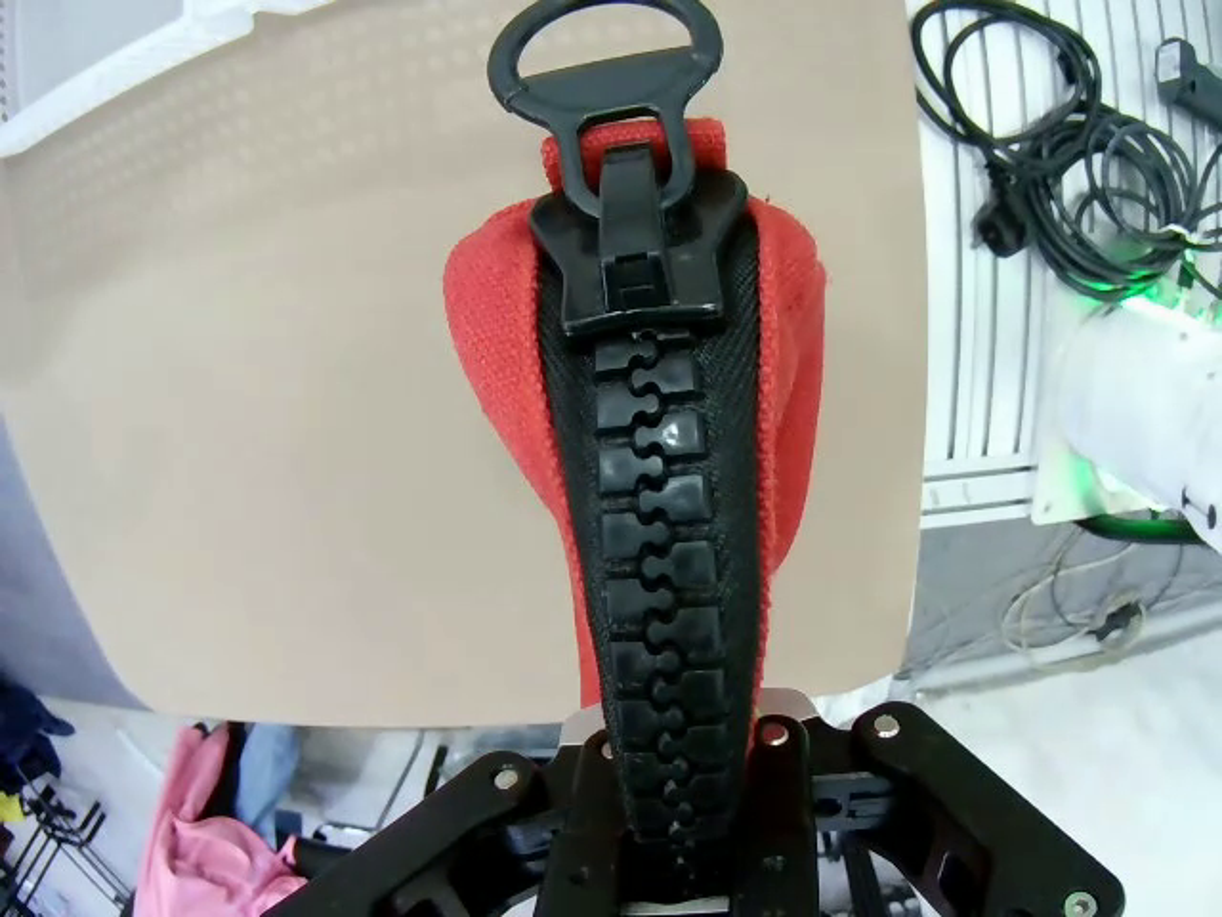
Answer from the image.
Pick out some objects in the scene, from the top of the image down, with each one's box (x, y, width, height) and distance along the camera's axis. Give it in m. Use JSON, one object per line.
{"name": "black coiled cable", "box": [911, 0, 311, 302], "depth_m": 0.387}
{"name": "white plastic tray", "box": [920, 0, 302, 527], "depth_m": 0.455}
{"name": "pink cloth", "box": [134, 726, 172, 191], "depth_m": 1.164}

